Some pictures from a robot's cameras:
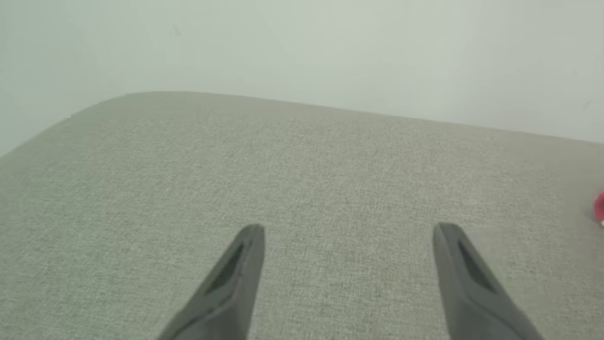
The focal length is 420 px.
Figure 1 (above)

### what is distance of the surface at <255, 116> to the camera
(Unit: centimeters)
43.0 centimetres

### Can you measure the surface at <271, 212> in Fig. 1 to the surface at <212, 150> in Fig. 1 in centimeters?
10.5 centimetres

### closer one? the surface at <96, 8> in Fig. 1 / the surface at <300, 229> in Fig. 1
The surface at <300, 229> in Fig. 1

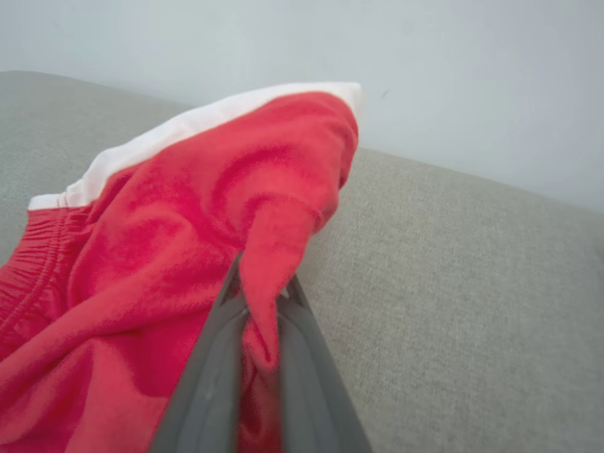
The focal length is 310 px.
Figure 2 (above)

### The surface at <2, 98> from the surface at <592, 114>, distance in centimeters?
66.2 centimetres

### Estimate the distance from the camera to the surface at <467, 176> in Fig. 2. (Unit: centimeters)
29.5 centimetres

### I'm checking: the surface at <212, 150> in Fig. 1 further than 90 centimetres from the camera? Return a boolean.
False

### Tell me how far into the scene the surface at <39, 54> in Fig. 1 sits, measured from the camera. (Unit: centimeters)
70.7 centimetres

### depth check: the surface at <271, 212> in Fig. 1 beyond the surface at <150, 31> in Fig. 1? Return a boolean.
False

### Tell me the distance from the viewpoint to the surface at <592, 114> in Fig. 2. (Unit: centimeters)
35.4 centimetres

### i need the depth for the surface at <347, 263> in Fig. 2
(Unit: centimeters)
19.2 centimetres

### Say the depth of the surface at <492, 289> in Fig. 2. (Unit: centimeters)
19.0 centimetres

